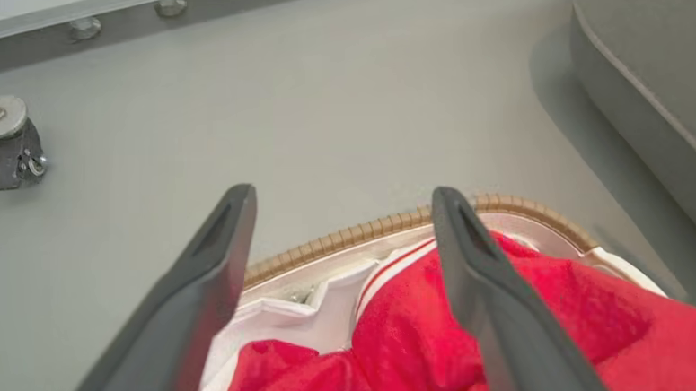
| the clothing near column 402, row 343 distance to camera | 261 millimetres |
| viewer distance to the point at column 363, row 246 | 276 millimetres |
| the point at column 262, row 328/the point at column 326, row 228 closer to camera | the point at column 262, row 328 |
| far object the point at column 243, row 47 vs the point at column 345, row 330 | the point at column 243, row 47 |
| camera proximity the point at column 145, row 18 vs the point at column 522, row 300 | the point at column 522, row 300 |
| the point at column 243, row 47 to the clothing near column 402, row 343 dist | 409 millimetres |
